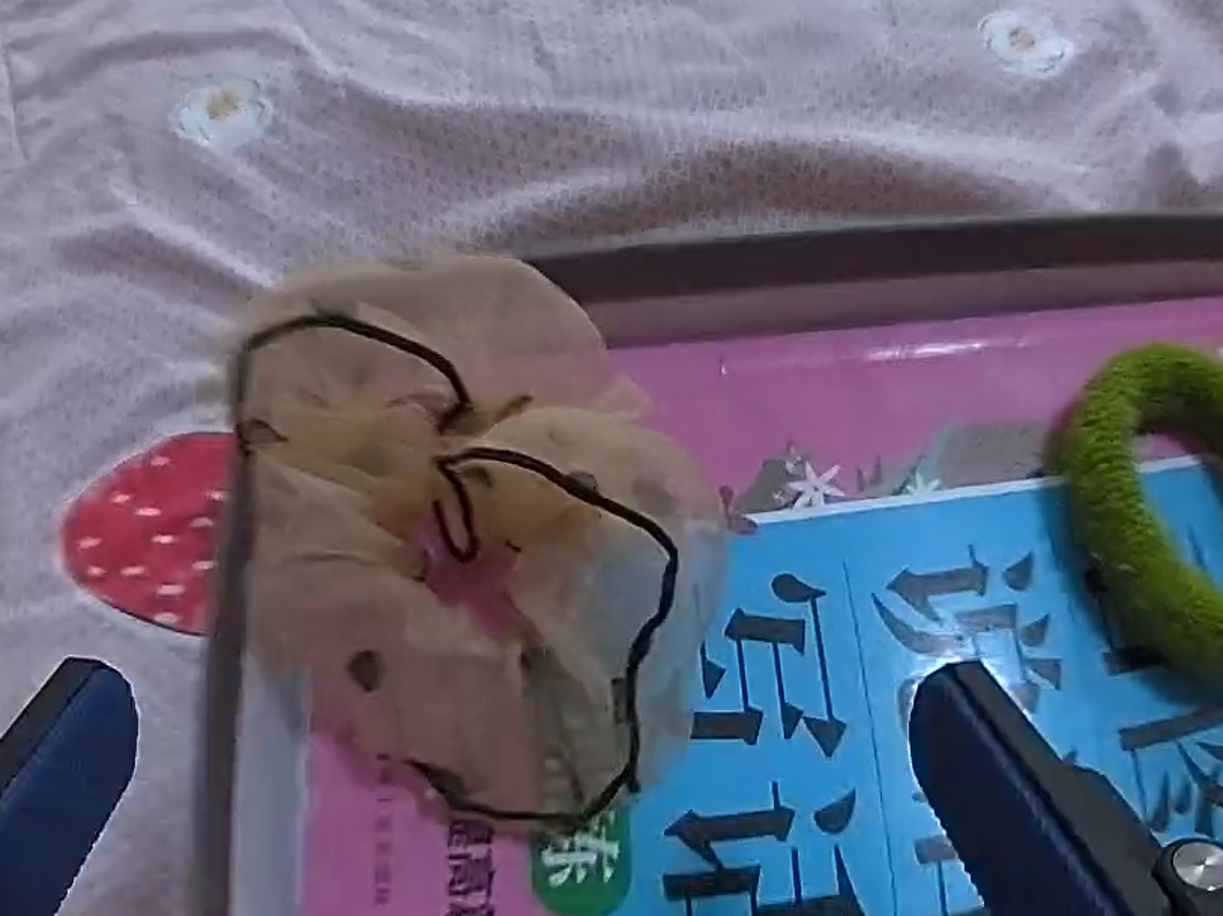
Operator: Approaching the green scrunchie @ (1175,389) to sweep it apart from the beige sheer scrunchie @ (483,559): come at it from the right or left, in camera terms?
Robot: left
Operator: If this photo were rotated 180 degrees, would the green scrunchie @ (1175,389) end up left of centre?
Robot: yes
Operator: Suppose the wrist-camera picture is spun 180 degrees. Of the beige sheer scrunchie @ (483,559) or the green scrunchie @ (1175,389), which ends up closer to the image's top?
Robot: the beige sheer scrunchie
